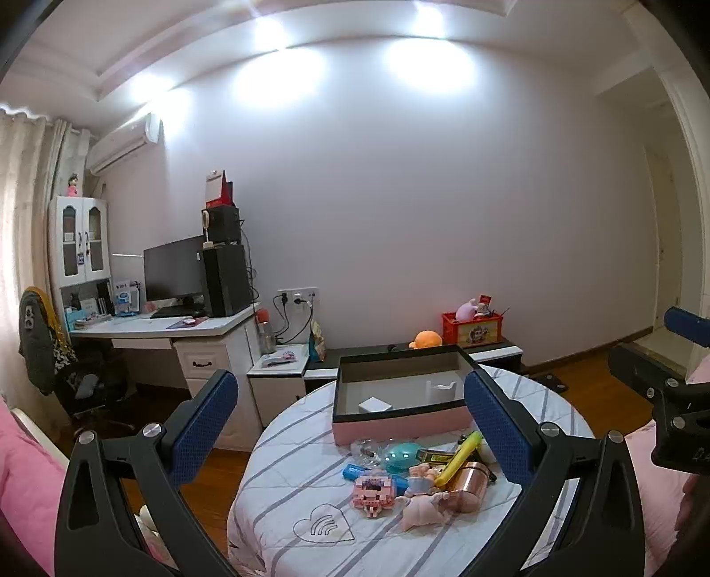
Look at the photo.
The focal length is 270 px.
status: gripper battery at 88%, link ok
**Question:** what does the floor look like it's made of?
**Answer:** Wood, or a wood-look laminate

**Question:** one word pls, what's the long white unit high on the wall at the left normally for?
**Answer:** Cooling

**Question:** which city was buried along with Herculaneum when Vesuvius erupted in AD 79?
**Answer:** Pompeii was buried along with Herculaneum in that eruption.

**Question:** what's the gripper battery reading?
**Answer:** 88%

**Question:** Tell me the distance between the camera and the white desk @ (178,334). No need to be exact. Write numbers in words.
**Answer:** one thousand one hundred seven millimetres

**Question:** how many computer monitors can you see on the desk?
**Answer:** Just one

